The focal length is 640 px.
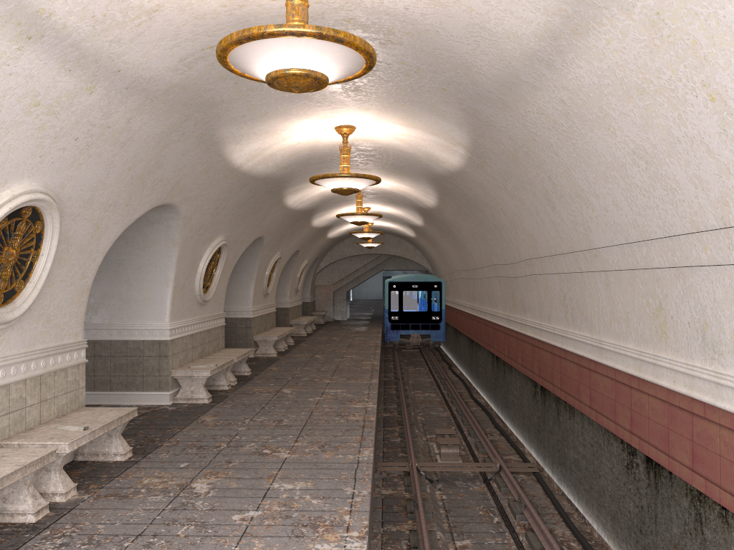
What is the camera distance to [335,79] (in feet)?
13.5

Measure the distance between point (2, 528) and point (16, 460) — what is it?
516 mm

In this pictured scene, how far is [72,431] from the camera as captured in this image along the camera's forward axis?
5.72 meters

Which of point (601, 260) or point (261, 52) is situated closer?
point (261, 52)

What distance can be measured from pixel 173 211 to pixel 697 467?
22.2 ft

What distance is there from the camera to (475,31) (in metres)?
4.85

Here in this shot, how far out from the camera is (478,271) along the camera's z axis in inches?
581

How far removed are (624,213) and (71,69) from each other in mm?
4491

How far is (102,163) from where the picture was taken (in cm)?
599

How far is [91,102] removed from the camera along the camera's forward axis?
5095 millimetres

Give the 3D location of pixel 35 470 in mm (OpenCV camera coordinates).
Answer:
(-2516, 1488, 4825)

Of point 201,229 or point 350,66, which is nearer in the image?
point 350,66

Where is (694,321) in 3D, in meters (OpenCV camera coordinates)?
(2.42, 0.34, 4.69)

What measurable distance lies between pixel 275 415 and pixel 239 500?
339 centimetres

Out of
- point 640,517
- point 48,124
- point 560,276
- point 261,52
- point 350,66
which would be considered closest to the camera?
point 261,52

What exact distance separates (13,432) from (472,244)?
10.1 metres

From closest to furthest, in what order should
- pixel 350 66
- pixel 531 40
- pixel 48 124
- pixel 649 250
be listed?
pixel 350 66
pixel 531 40
pixel 48 124
pixel 649 250

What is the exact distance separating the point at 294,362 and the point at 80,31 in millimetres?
10997

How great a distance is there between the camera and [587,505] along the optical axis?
7.63 m

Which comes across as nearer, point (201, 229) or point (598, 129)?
point (598, 129)

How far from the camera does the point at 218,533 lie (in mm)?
4673

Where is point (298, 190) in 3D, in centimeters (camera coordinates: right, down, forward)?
(-139, -171, 1294)

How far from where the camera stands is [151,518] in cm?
497
